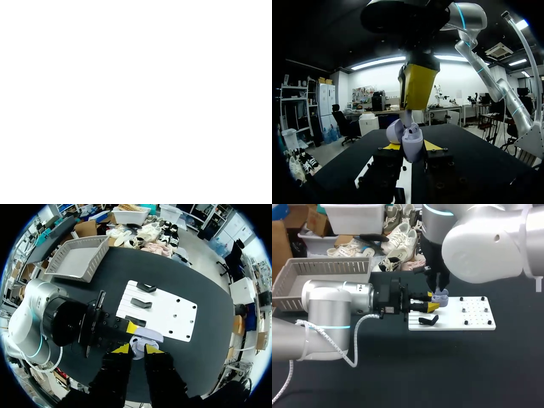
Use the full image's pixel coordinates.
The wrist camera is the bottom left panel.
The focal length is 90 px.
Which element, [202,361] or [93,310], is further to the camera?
[202,361]

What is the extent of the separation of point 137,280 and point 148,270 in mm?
69

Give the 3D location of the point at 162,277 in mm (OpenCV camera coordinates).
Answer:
(103, -135, 341)

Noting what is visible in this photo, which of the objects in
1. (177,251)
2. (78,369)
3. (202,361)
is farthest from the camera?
(177,251)

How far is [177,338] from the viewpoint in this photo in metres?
0.30

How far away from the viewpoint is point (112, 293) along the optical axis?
1.059ft

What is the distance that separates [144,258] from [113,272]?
0.15m

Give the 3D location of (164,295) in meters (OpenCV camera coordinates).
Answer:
(0.098, -0.058, 0.320)

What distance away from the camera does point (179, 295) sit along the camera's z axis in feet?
1.09

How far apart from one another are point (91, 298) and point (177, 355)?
15.88 inches

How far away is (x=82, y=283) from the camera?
328 millimetres

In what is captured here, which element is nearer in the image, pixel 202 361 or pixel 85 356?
pixel 85 356

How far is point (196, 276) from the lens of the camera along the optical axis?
1.160 feet

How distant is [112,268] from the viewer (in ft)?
1.12

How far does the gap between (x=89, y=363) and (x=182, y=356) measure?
0.38 metres

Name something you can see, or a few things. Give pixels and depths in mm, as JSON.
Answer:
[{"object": "case", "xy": [138, 344], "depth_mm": 138}]

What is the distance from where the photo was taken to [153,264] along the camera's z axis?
0.35 meters

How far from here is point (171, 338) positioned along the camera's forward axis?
30.5cm
